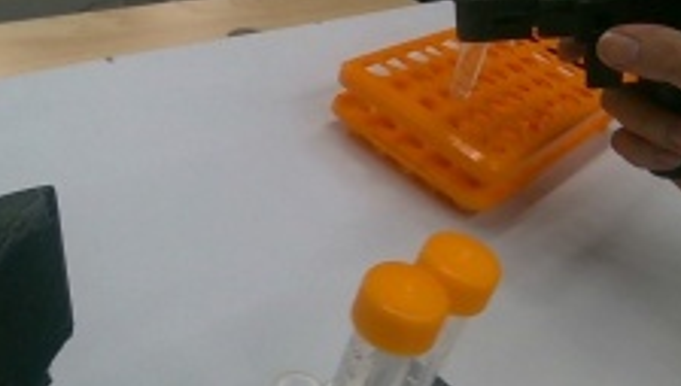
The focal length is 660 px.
Where along the depth axis is point [16, 214], counting from the camera? (Unit: centimeters)
Answer: 7.7 cm
Where along the depth axis is point [448, 59], counting from the camera? (Unit: centimeters)
Answer: 45.8 cm
Where along the depth axis is point [226, 344], counting from the camera? (Unit: centimeters)
Answer: 28.1 cm
Where along the depth axis is point [378, 123], counting from the camera? (Unit: centimeters)
Answer: 41.7 cm
